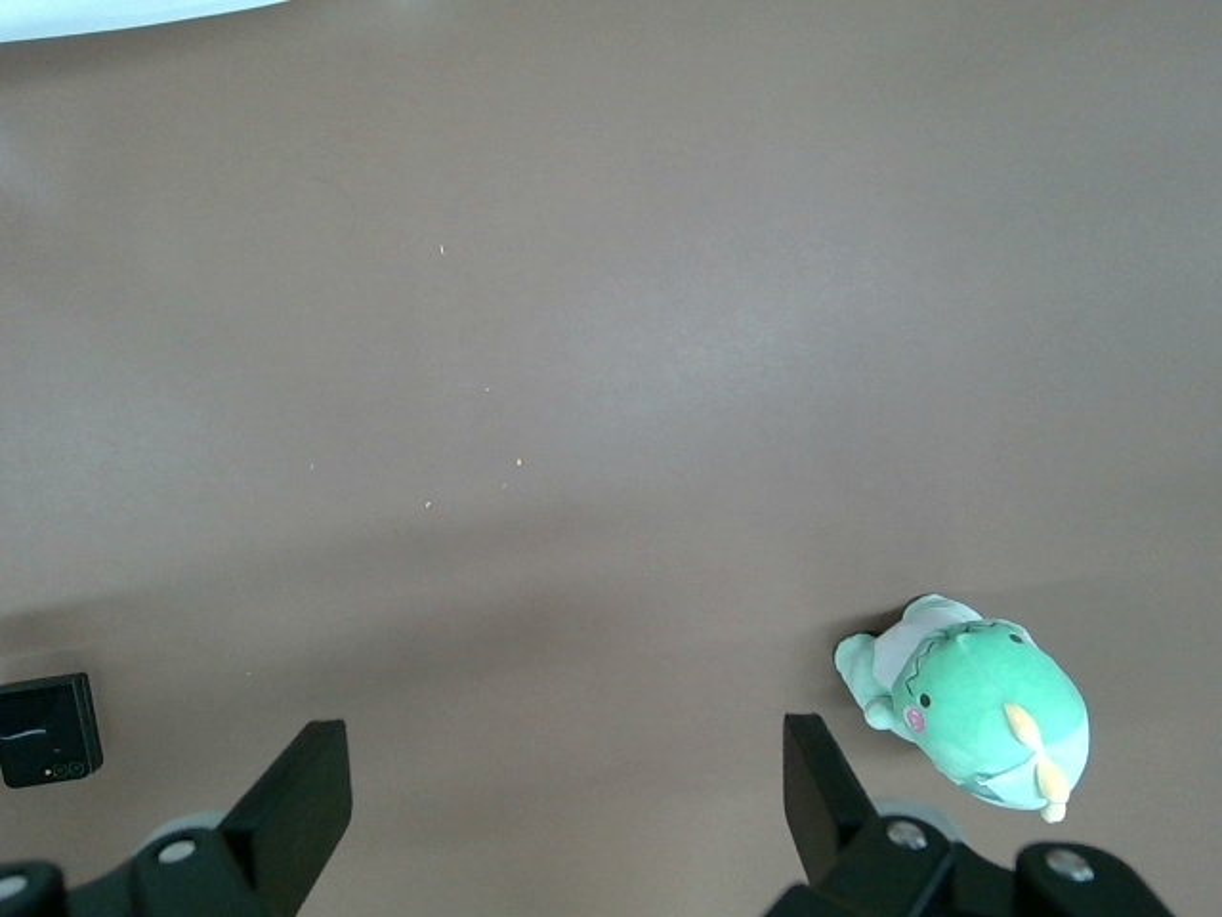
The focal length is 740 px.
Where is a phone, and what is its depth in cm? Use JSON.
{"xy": [48, 726], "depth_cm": 59.3}
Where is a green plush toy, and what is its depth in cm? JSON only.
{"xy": [974, 713], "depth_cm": 42.6}
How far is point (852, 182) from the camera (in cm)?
57.7
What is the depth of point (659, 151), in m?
0.575
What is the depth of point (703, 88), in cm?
57.1
